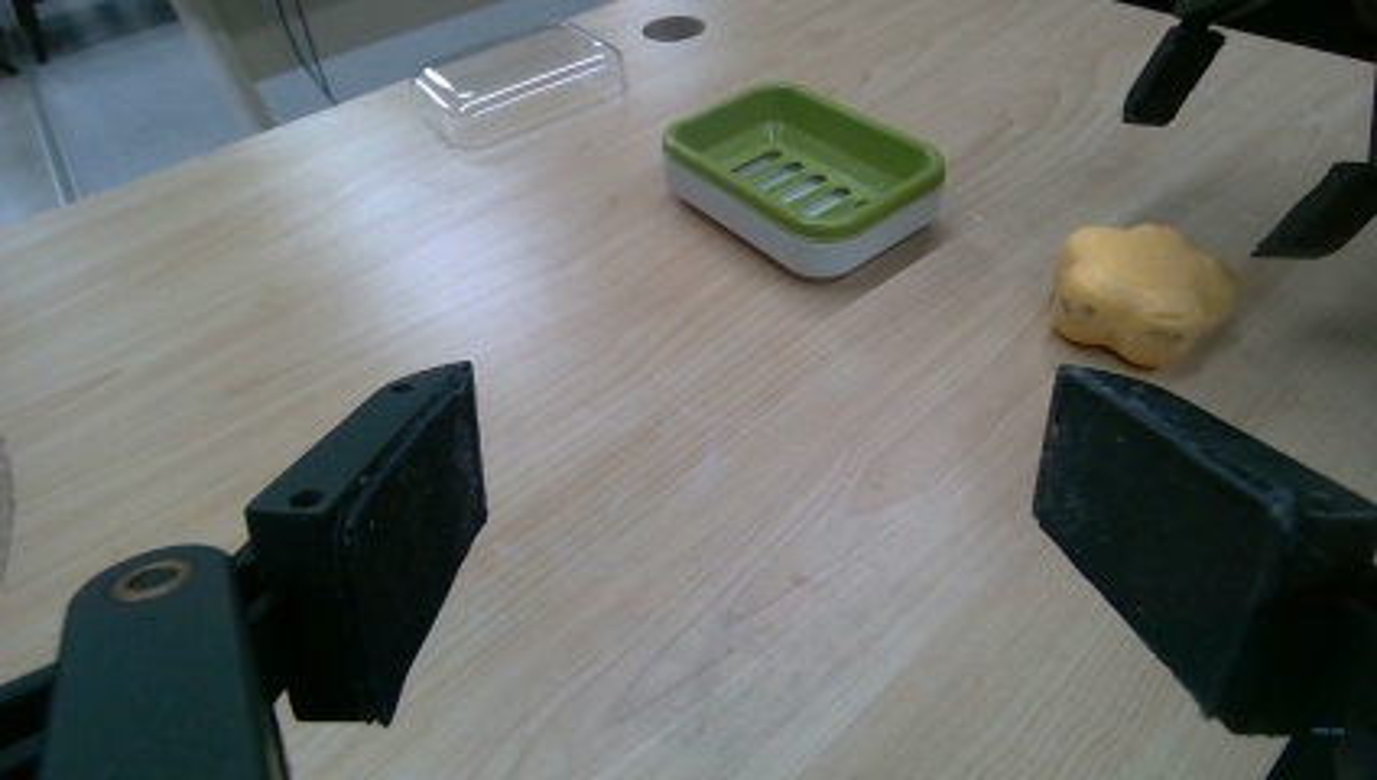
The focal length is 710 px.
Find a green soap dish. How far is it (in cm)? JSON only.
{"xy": [810, 177], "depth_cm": 38.1}
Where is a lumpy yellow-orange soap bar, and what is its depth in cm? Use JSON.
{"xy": [1144, 290], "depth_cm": 26.9}
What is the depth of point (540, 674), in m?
0.225
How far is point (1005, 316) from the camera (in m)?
0.311
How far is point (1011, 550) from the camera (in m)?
0.239
